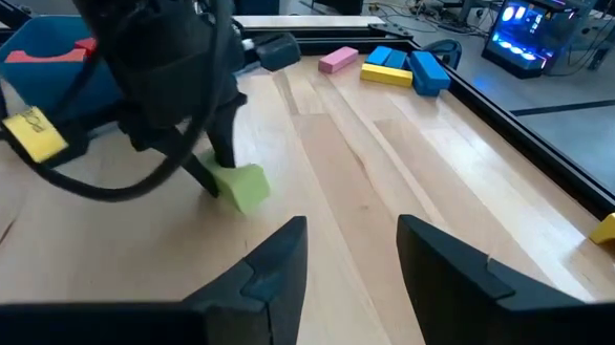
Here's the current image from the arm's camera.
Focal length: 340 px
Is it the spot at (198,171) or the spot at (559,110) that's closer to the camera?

spot at (198,171)

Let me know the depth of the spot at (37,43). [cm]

37.2

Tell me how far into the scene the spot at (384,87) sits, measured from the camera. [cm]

47.0

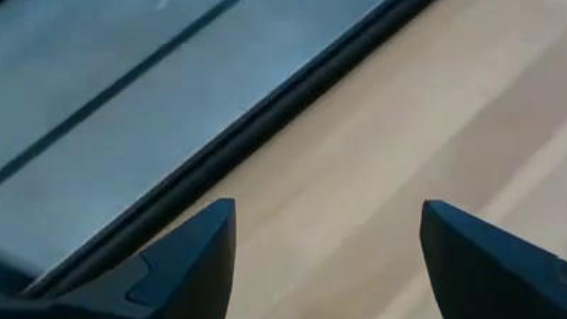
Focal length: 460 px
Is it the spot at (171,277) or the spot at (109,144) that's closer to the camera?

spot at (171,277)

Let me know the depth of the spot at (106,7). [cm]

204.3

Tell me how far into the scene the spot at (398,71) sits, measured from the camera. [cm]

35.5

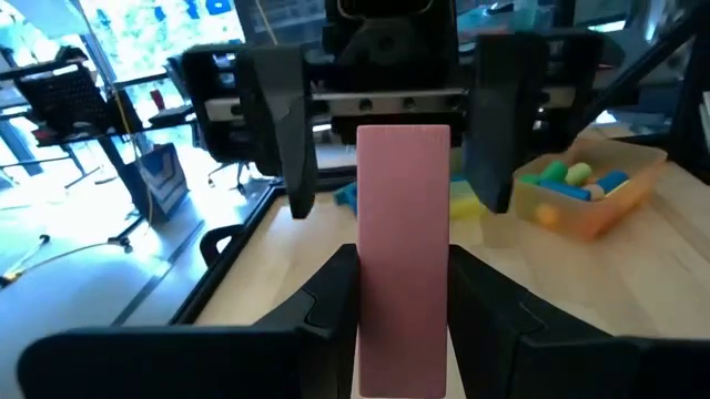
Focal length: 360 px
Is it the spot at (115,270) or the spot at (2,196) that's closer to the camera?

spot at (115,270)

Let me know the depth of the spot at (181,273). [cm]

213.1

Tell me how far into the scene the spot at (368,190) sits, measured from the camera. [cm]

9.2

